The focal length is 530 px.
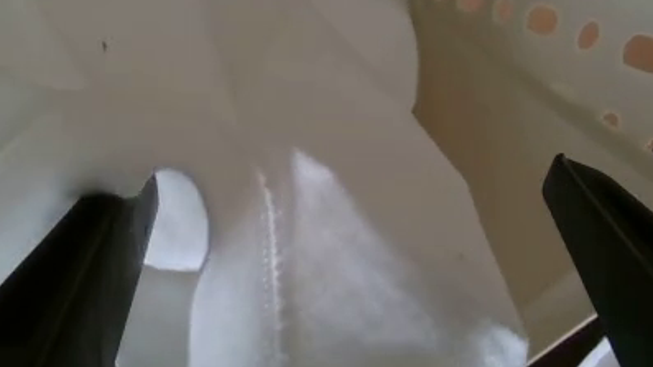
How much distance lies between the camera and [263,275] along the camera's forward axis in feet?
0.49

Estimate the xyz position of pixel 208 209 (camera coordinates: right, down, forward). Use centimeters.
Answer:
(-3.4, 0.8, 15.4)

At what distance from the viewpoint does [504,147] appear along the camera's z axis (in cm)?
29.1

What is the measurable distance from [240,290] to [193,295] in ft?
0.05

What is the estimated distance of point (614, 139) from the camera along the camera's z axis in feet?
0.79

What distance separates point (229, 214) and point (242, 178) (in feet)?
0.04

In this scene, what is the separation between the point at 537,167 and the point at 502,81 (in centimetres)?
6.0

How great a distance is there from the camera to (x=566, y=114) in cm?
26.4

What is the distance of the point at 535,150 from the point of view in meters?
0.27

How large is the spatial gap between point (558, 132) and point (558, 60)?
0.04 metres

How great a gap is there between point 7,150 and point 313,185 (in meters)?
0.08

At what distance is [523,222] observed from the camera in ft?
0.85

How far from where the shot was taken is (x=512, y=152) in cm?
28.5

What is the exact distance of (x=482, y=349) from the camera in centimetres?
12.9

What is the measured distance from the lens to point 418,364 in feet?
0.42

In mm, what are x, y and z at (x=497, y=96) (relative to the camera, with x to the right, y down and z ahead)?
(96, -48, 303)

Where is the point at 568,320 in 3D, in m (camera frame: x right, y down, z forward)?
(0.096, 0.054, 0.211)
